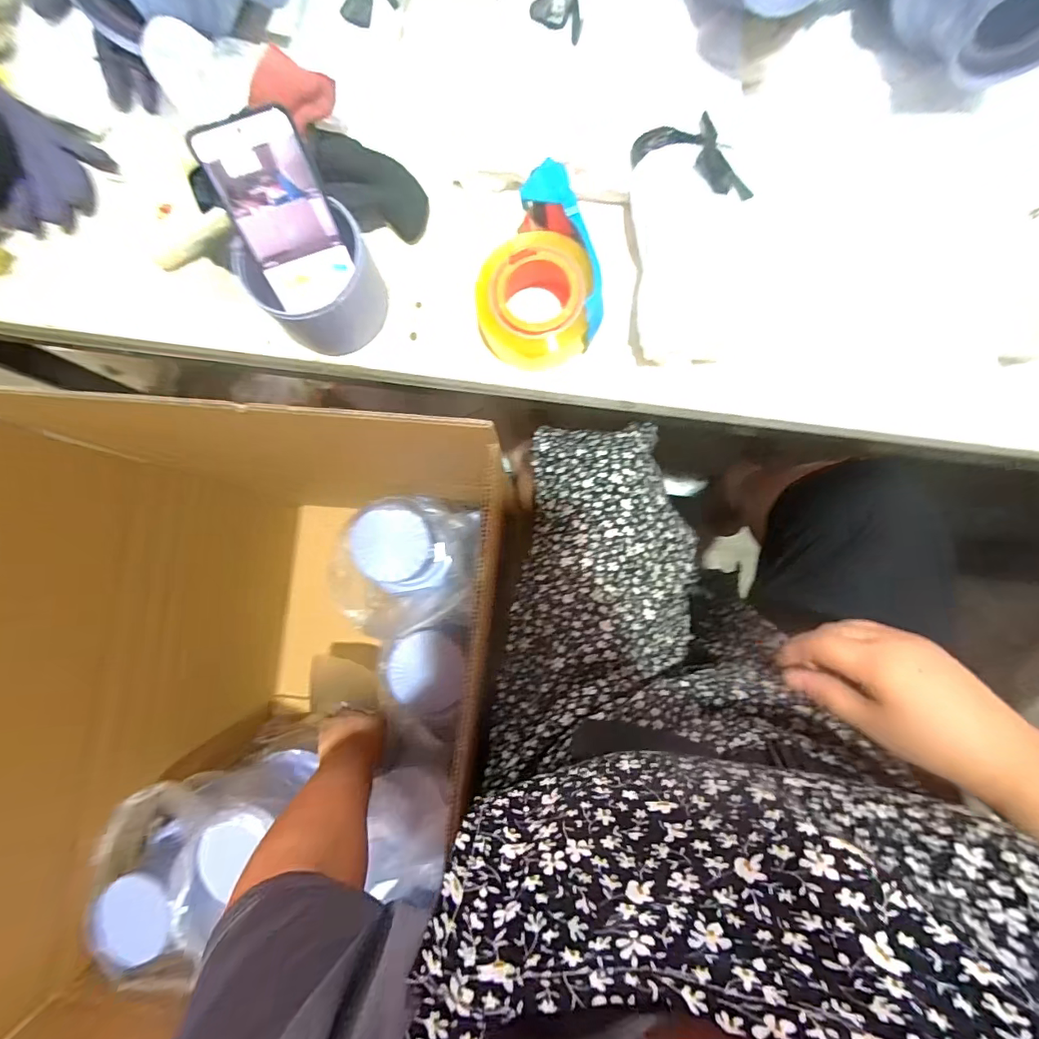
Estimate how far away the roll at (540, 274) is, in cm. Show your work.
Edges: (532, 230), (533, 372)
Real size across the view: about 12.9 cm
Size in pixels = sqrt((533 - 532)^2 + (372 - 230)^2) = 142 px
Focal length: about 490 px
Depth = focal length * real size / size in pixels = 490 * 12.9 / 142 = 44.5 cm
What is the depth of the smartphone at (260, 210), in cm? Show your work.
Edges: (226, 118), (334, 302)
Real size across the view: about 17.8 cm
Size in pixels = sqrt((334 - 226)^2 + (302 - 118)^2) = 213 px
Depth = focal length * real size / size in pixels = 490 * 17.8 / 213 = 40.9 cm
